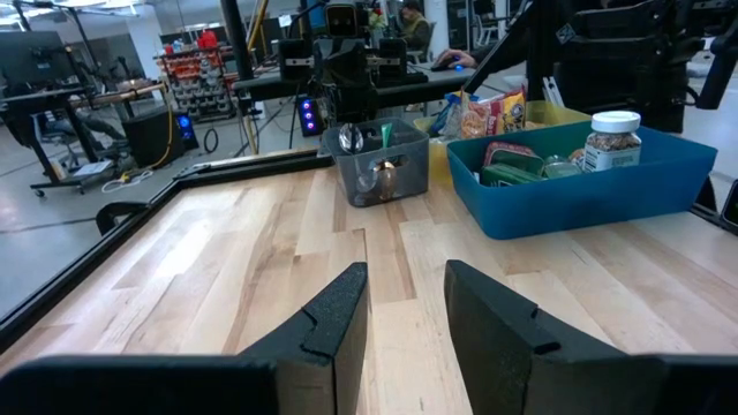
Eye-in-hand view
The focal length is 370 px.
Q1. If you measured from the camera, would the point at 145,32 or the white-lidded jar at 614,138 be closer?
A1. the white-lidded jar at 614,138

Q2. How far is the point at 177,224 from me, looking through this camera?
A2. Roughly 59.0 cm.

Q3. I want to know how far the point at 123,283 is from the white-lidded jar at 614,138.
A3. They're about 58.8 cm apart.

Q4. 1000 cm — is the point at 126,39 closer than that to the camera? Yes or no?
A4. Yes

